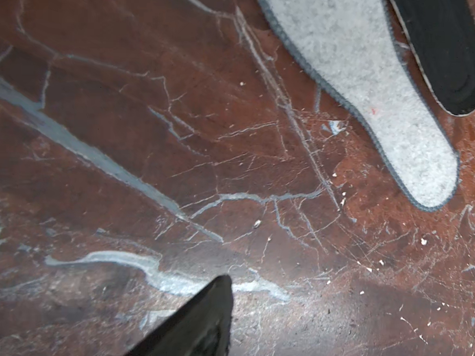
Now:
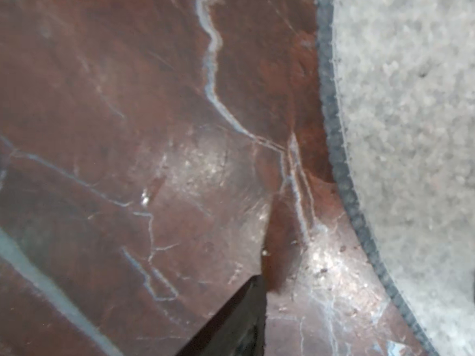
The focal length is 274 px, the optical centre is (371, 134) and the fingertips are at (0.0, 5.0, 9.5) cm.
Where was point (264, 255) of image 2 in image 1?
[242, 85]
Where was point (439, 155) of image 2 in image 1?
out of view
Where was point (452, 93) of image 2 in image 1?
out of view
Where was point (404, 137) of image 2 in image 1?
out of view
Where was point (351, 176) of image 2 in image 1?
[275, 16]
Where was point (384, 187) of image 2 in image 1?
[293, 18]
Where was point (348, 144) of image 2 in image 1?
out of view
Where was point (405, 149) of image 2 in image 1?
out of view
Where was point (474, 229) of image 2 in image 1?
[342, 28]
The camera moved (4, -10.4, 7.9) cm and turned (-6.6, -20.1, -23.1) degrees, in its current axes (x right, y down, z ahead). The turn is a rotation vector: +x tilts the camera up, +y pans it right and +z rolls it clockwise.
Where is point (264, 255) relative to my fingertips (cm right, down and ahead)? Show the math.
Same point in image 1: (242, 85)
Lens distortion: small
With the camera's turn undone = (242, 85) rotated by (6.6, 20.1, 23.1) degrees = (375, 31)
Parallax in y = 31 - 255 = -224 px
Pixels from centre = 31 - 134 = -103 px
Depth = (focal length × move down - pixels from centre × move ahead) / parallax = (274 × (-10.4) - (-103) × 7.9) / (-224) = (-2849.6 - (-813.7)) / (-224) = -2035.9 / (-224) = 9.1 cm
Right of the camera ≈ -3.6 cm
Down from the camera ≈ 3.8 cm
Offset = (right, down, depth) - fingertips = (-3.6, 3.8, 9.1) - (0.0, 5.0, 9.5) = (-3.6, -1.2, -0.4) cm
If I closed now, would that point be between the fingertips? maybe
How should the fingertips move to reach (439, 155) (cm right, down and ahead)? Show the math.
Same point in image 1: out of view, so can't triangulate
Depth by eye ≈ 8.1 cm
Right of the camera = (x - centre x) × depth / focal length = (439 - 371) × 8.1 / 274 = 2.0 cm
Down from the camera = (y - centre y) × depth / focal length = (155 - 134) × 8.1 / 274 = 0.6 cm
Offset = (right, down, depth) - fingertips = (2.0, 0.6, 8.1) - (0.0, 5.0, 9.5) = (2.0, -4.4, -1.4) cm
If I closed now, would that point be between the fingertips? no
